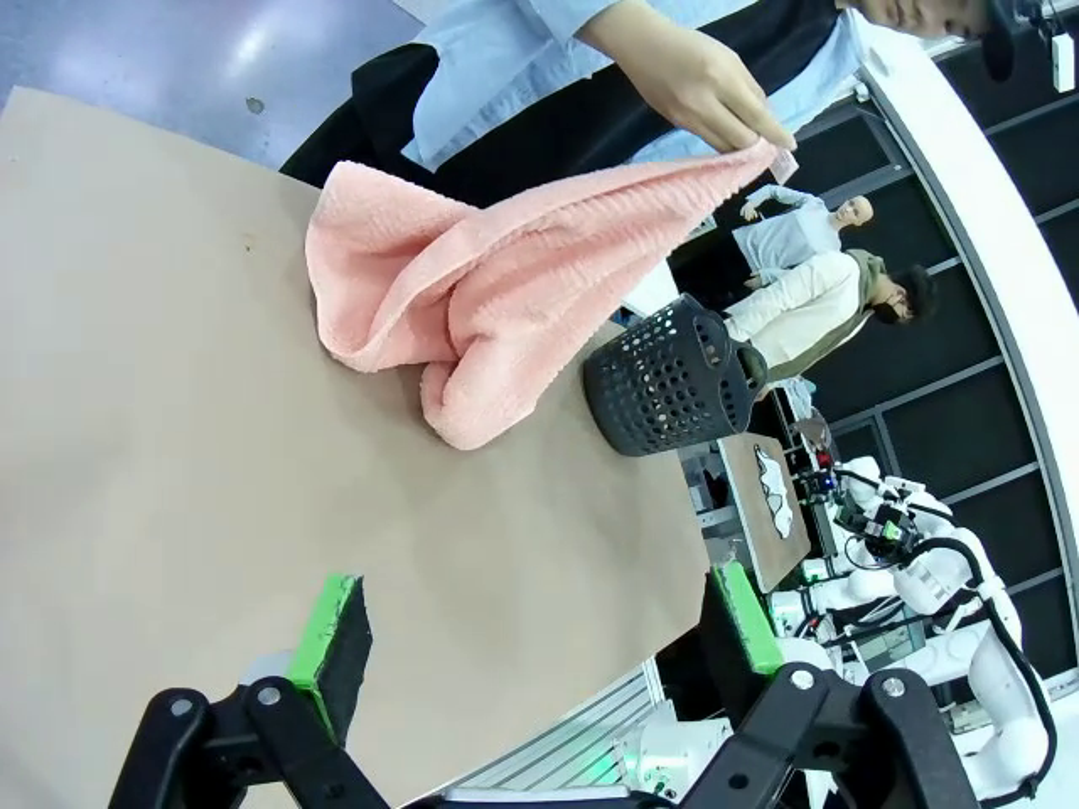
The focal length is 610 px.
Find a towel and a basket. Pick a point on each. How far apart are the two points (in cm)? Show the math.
Towel: at (489, 295), depth: about 55.2 cm
Basket: at (671, 383), depth: about 85.8 cm
Gap in the image plane: about 24.5 cm
Depth gap = 85.8 - 55.2 = 30.6 cm
Total distance = sqrt(gap in the image plane^2 + depth gap^2) = sqrt(24.5^2 + 30.6^2) = 39.2 cm
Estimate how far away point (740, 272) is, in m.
3.248
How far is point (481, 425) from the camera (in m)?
0.595
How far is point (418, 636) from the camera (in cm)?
50.1
